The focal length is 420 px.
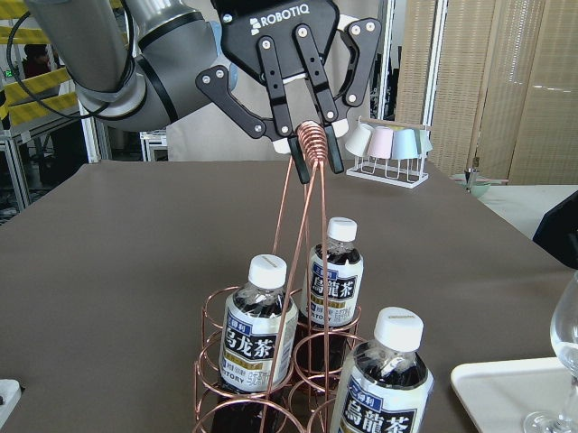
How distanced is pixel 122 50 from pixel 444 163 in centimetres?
181.9

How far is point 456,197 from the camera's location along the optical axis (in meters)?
1.17

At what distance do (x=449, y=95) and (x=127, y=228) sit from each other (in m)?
1.54

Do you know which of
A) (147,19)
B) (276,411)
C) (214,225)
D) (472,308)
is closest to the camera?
(276,411)

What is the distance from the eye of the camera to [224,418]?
36.2 centimetres

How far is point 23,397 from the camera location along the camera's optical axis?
1.665ft

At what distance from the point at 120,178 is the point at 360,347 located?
1.18m

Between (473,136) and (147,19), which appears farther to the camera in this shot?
(473,136)

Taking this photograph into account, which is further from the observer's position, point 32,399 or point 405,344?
point 32,399

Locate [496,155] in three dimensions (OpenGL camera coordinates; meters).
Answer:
(1.023, 0.296, -2.073)

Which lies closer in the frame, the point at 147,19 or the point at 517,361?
the point at 147,19

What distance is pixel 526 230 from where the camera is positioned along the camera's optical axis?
1.21m

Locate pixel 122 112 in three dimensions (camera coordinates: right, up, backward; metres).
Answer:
(-0.186, 0.114, -0.464)

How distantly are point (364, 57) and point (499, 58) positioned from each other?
1.85 metres

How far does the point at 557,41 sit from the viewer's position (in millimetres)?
1966

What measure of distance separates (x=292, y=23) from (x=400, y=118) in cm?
186.1

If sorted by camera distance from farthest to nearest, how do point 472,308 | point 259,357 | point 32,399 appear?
point 472,308 → point 32,399 → point 259,357

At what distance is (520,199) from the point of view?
1.44 meters

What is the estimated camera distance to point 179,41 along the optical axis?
1.485ft

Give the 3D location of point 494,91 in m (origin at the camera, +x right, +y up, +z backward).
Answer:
(0.920, 0.558, -1.880)

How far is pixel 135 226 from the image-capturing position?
0.97 meters

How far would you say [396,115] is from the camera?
2.05 m

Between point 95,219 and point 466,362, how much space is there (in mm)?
857
